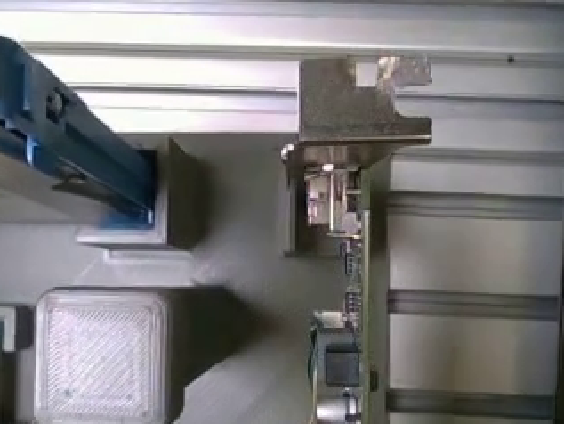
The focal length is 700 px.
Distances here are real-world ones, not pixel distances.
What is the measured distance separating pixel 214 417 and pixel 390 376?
0.225 feet

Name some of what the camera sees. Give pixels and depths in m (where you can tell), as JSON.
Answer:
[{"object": "silver bracket", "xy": [358, 122]}, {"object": "gpu", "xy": [354, 357]}, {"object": "white ribbed block", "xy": [100, 360], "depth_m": 0.126}]

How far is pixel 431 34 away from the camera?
277mm

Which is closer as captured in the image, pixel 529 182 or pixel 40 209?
pixel 40 209

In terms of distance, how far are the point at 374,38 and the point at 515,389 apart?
14.5 cm

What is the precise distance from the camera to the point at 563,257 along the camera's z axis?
0.861 feet

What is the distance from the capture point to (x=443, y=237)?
268mm

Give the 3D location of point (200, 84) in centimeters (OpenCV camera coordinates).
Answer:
(-3.2, -5.0, 28.0)

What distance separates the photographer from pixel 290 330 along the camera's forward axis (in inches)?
10.34

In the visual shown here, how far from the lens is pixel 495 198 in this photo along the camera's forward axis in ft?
0.882

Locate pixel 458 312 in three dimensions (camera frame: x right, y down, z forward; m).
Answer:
(0.067, 0.038, 0.265)

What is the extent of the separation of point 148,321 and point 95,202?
90 millimetres

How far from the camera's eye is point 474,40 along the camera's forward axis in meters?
0.276

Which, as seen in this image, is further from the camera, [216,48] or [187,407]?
[216,48]

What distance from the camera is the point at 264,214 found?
0.268 metres

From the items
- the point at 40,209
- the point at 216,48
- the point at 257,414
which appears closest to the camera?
the point at 40,209

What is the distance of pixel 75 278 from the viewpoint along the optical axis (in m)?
0.268
